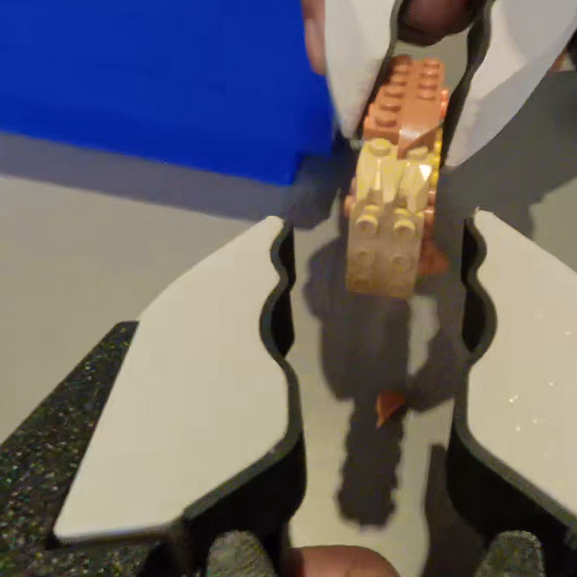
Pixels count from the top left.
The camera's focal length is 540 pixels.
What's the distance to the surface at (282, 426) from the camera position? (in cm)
7.6 cm
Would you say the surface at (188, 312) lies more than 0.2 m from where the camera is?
No
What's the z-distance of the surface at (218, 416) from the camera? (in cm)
7.9 cm
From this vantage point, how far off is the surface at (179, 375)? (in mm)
87 mm
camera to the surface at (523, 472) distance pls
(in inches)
2.6 in
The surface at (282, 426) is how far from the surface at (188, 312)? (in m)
0.031 m
